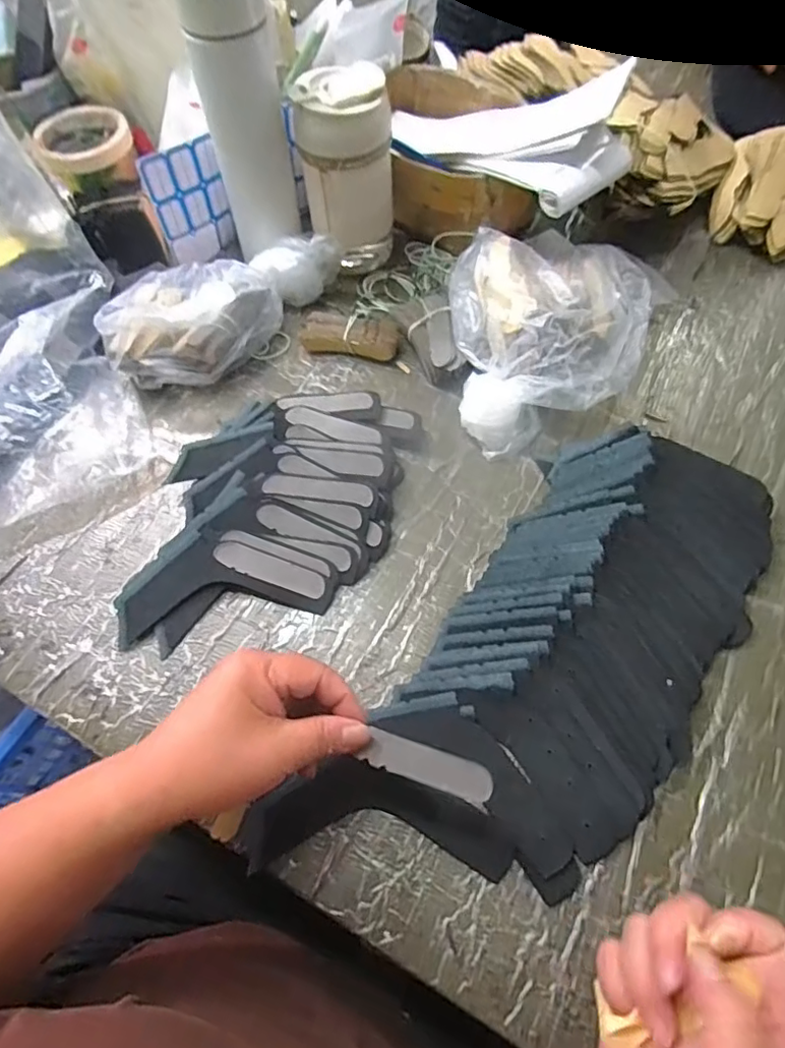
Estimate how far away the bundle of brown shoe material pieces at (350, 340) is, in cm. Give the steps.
Endpoints: (301, 328), (402, 342)
Physical span ≈ 9.5 cm
Span in the image = √((402 - 301)² + (342 - 328)²) = 102 px
Focal length ≈ 570 px
Distance = focal length · physical span / span in the image = 570 · 9.5 / 102 = 53.1 cm
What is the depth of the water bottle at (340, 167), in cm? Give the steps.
Endpoints: (336, 66), (359, 274)
Physical span ≈ 19.4 cm
Span in the image = √((359 - 336)² + (274 - 66)²) = 209 px
Distance = focal length · physical span / span in the image = 570 · 19.4 / 209 = 52.9 cm
